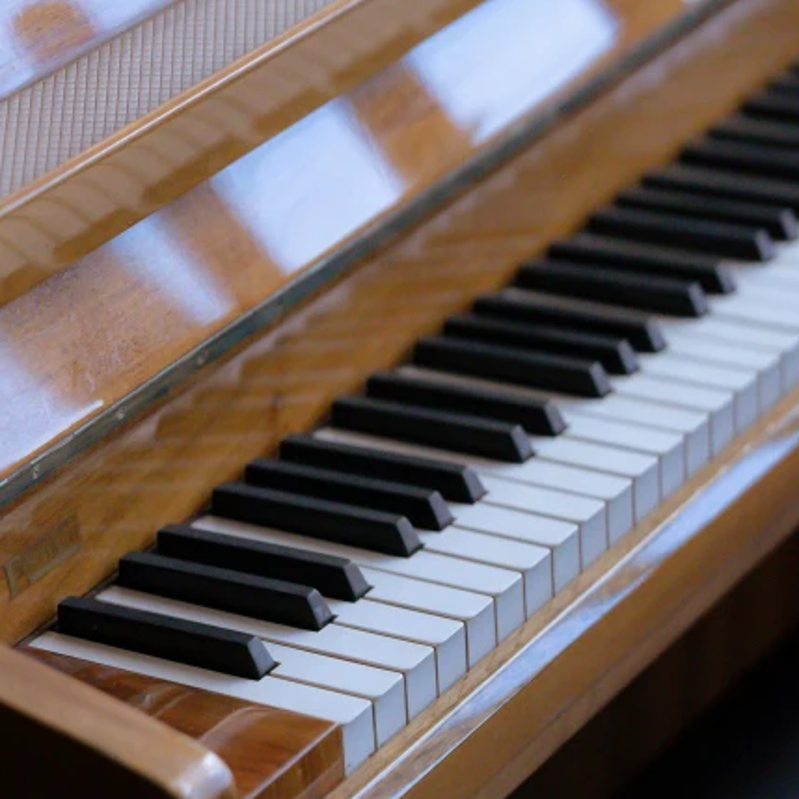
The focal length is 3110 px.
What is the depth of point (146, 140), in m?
1.192
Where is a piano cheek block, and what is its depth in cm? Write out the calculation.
Location: (239, 742)
Edge pixels: (30, 649), (328, 790)
Size in pixels = √((328 − 30)² + (790 − 649)²) = 330 px
True size ≈ 12.3 cm
Depth = focal length × true size ÷ size in pixels = 3110 × 12.3 ÷ 330 = 115.9 cm
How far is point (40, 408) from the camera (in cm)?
120.5
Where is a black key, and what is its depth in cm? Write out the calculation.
Location: (166, 637)
Edge pixels: (58, 611), (274, 663)
Size in pixels = √((274 − 58)² + (663 − 611)²) = 222 px
True size ≈ 8.7 cm
Depth = focal length × true size ÷ size in pixels = 3110 × 8.7 ÷ 222 = 121.9 cm
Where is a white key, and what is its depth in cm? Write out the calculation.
Location: (237, 688)
Edge pixels: (40, 636), (375, 729)
Size in pixels = √((375 − 40)² + (729 − 636)²) = 348 px
True size ≈ 13.3 cm
Depth = focal length × true size ÷ size in pixels = 3110 × 13.3 ÷ 348 = 118.9 cm
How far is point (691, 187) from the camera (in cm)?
162.7
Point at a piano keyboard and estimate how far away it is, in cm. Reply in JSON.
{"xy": [539, 414], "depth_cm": 139.0}
